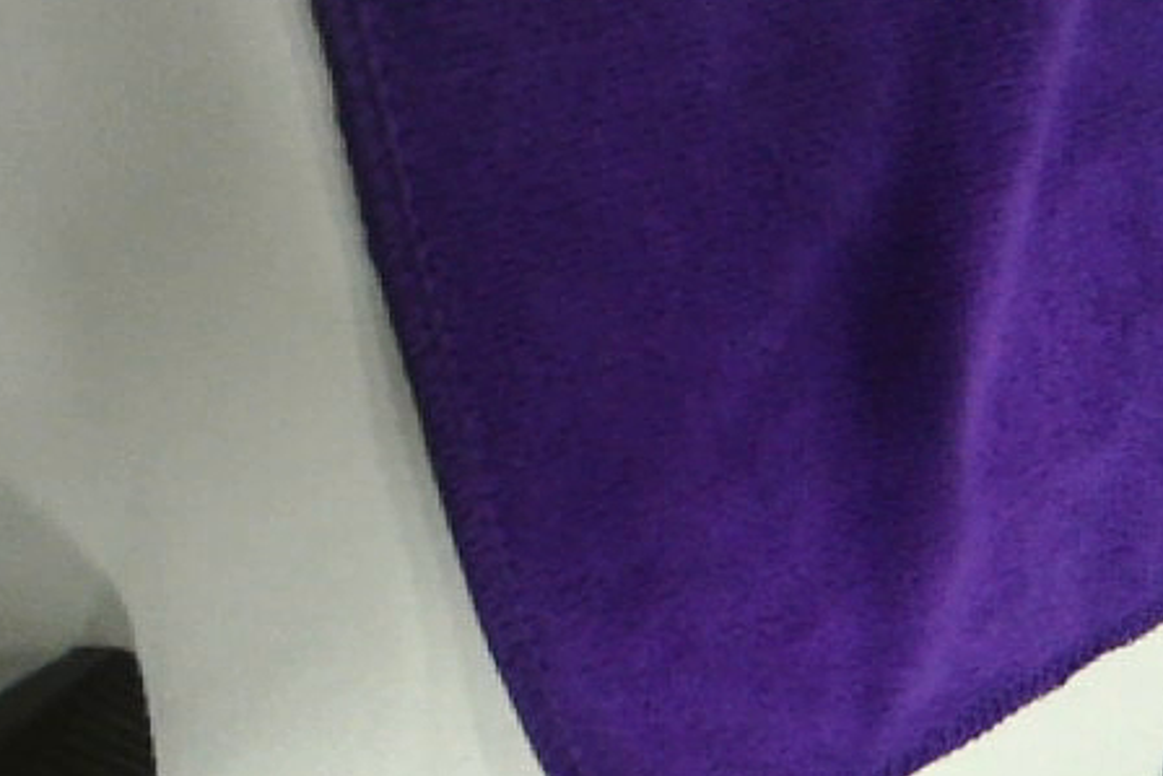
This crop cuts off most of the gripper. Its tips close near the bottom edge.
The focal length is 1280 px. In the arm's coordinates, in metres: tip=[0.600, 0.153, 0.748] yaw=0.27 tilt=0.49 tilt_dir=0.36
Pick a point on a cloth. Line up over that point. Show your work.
Cloth: at (920, 250)
Going straight down, the gripper lands at: (543, 616)
Error right in the picture ≈ 0.051 m
Error up in the picture ≈ 0.038 m
Picture right, in the arm's axes = (cos(yaw), sin(yaw)) = (cos(0.27), sin(0.27)) = (0.964, 0.267)
Picture up, in the arm's axes = (-sin(yaw), cos(yaw)) = (-0.267, 0.964)
Move = error right × picture right + error up × picture up = 0.051 × (0.964, 0.267) + 0.038 × (-0.267, 0.964) = (0.039, 0.050) m
New position = tip + move = (0.600, 0.153) + (0.039, 0.050) = (0.639, 0.203) m
Distance to move = √(0.039² + 0.050²) = 0.063 m
Lined up to begin with (within 0.02 m)? 0.063 ≥ 0.02, so no
